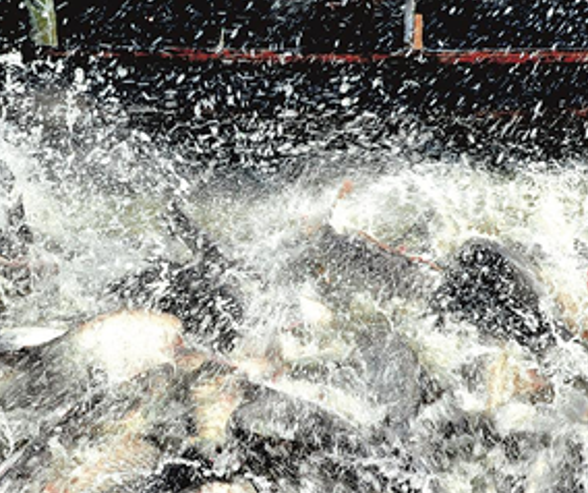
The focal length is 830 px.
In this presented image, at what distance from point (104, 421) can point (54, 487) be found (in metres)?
0.36

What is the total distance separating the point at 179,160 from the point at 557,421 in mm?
3144

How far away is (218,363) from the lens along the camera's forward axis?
150 inches

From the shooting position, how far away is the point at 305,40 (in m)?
5.15

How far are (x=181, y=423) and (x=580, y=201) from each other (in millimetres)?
2949

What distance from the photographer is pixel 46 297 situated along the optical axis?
15.3 ft

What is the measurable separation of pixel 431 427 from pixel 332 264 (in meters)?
1.14

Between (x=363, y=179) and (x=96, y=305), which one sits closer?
(x=96, y=305)

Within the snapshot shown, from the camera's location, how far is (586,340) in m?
4.09

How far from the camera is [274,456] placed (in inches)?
131

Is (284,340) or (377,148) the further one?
(377,148)

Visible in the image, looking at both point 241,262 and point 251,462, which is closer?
point 251,462

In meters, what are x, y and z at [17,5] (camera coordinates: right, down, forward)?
(-1.94, -1.70, 5.82)

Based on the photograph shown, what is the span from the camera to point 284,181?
5.62m

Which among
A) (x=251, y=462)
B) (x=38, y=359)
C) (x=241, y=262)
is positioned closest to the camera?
(x=251, y=462)

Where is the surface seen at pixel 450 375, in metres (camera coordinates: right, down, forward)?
(0.73, 0.59, 3.87)

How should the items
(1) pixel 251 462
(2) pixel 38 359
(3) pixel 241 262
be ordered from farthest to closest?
(3) pixel 241 262, (2) pixel 38 359, (1) pixel 251 462

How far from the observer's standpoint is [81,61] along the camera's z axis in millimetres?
4978

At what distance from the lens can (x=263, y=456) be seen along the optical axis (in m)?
3.34

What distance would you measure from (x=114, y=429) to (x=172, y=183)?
2463 millimetres

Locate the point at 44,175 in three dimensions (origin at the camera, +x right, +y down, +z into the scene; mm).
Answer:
(-1709, -501, 5784)

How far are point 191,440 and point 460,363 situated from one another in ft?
4.18

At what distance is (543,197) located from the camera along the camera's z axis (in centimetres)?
529
